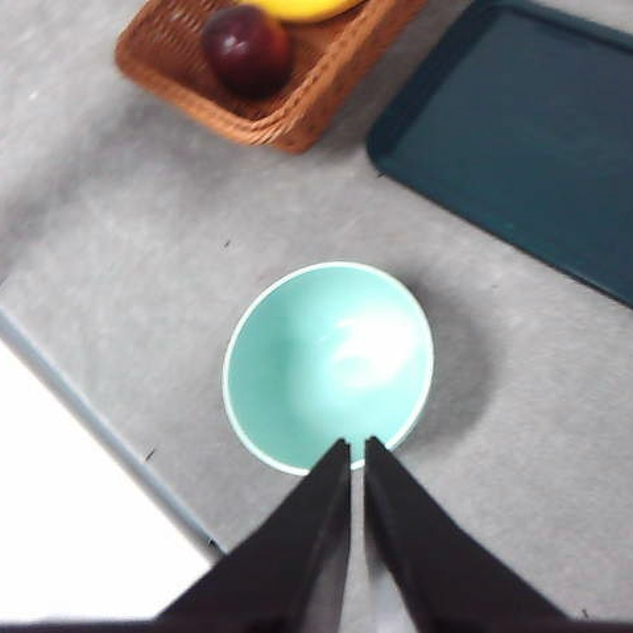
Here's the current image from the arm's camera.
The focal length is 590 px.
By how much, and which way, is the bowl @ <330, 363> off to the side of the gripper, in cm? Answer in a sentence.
The TCP must translate sideways to align with the bowl @ <330, 363>, by 1.6 centimeters left.
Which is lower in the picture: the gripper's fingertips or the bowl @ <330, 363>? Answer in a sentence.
The gripper's fingertips are lower in the picture.
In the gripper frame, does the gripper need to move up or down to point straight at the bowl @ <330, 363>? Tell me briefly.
It's down.
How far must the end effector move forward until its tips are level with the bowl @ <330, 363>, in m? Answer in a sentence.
In the pointing direction, the distance still to close between the jaws and the bowl @ <330, 363> is 0.237 meters.
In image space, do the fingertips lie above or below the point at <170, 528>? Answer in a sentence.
The fingertips appear above the point at <170, 528> in the image.
